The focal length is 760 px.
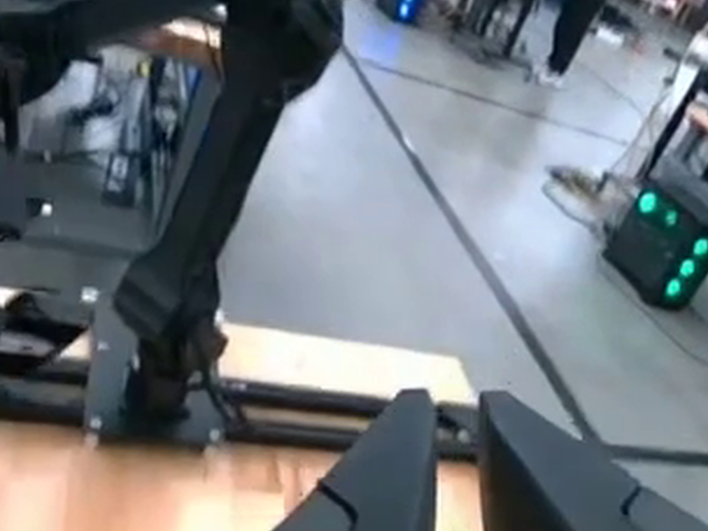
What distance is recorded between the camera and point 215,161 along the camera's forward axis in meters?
0.599

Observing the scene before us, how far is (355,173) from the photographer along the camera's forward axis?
3.708 meters

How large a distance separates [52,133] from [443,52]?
4.328 m

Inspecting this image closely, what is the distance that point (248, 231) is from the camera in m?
2.881

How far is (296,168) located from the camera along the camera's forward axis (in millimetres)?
3530

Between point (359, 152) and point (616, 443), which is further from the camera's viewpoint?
point (359, 152)

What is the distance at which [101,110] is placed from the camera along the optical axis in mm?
2693

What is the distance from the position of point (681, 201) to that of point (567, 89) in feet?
9.845

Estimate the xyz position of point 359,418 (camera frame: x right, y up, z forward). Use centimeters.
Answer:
(0.7, -16.7, 82.1)

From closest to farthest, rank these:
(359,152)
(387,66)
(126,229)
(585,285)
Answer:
(126,229), (585,285), (359,152), (387,66)

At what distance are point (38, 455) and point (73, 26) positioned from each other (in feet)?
1.304

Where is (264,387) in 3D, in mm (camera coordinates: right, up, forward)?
(-93, -128, 794)

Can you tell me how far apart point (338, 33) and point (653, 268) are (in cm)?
343.1

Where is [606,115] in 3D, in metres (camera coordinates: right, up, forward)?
(1.974, 1.168, 5.851)

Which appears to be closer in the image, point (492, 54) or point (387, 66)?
point (387, 66)

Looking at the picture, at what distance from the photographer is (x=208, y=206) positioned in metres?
0.613

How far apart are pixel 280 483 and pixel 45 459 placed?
208 millimetres

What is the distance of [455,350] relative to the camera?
269.8 cm

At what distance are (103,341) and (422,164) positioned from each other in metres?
3.538

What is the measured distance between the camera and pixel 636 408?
279.3 cm

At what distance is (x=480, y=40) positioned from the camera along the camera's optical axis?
653.4cm

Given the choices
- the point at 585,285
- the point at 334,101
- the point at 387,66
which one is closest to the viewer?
the point at 585,285

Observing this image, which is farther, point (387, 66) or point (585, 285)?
point (387, 66)
